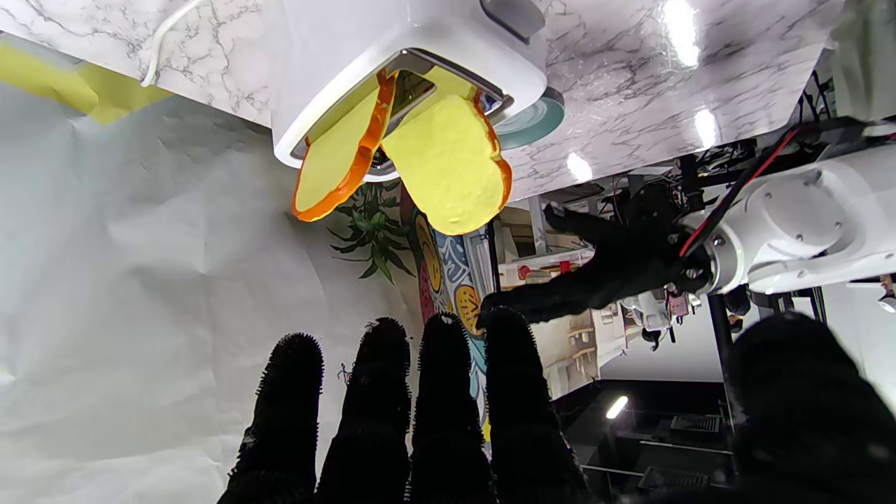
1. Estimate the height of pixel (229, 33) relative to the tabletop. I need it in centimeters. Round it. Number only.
0
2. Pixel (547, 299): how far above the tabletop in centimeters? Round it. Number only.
31
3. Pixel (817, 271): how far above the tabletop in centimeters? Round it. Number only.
31
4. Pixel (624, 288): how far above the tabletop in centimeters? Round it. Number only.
31
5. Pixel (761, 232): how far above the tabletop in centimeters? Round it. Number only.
27
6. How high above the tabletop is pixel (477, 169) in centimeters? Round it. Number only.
21
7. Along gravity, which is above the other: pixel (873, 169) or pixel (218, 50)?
pixel (873, 169)
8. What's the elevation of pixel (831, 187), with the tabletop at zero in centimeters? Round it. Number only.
24
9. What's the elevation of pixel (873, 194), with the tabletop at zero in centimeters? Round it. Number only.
25
